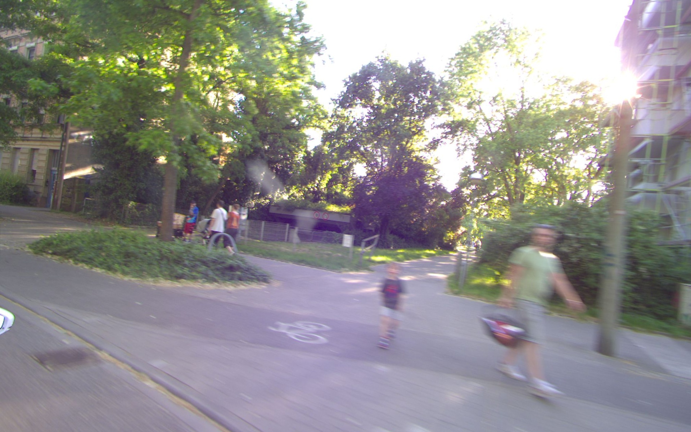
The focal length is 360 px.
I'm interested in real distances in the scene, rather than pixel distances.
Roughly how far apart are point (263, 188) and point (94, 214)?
41.8ft

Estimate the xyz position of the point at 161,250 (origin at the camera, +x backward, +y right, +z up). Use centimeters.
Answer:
(-847, -443, -57)

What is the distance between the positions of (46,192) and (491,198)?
47272 mm

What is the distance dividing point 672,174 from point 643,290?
8501 mm

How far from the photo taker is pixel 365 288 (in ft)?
30.5

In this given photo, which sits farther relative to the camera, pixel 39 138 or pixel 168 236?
pixel 39 138

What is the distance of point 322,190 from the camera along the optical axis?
118 ft

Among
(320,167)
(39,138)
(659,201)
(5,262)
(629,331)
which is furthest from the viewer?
(320,167)

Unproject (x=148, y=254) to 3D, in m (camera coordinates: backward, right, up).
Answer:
(-7.87, -4.39, -0.61)

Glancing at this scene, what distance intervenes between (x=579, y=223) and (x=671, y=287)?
8.30 ft

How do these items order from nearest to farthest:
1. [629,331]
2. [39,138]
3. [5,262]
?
[5,262]
[629,331]
[39,138]

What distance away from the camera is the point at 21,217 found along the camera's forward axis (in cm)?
1604

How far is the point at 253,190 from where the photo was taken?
25805 millimetres

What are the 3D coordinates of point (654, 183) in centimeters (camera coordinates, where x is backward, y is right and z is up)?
(-1387, 1202, 157)

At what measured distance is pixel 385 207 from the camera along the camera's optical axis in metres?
23.4

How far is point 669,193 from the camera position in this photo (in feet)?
44.1

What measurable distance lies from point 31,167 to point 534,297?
29.9 meters

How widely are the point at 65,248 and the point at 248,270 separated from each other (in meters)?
4.23

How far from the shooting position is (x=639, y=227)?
9.01m

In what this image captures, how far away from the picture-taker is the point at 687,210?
12.5m

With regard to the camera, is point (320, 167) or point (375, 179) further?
point (320, 167)

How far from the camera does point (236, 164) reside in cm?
2005

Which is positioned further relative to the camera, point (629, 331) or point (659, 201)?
point (659, 201)
